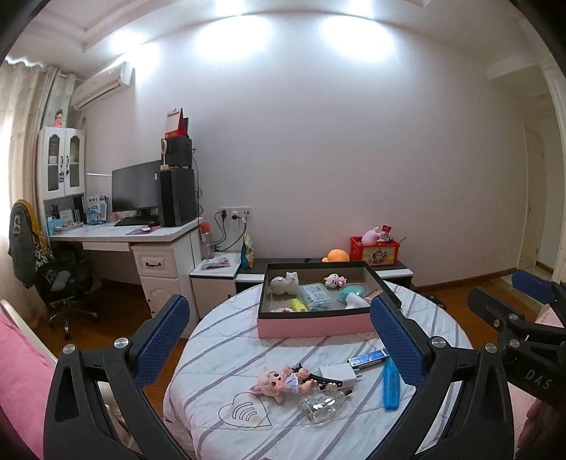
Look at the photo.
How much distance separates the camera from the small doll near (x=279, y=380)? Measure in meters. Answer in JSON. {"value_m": 0.242}
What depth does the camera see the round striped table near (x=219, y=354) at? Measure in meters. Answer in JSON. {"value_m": 0.323}
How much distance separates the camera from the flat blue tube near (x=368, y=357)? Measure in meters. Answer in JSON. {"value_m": 0.288}
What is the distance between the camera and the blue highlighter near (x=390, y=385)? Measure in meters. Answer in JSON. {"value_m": 0.224}
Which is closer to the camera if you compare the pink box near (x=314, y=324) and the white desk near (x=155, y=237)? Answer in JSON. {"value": "pink box"}
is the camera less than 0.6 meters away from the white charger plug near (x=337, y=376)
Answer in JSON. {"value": true}
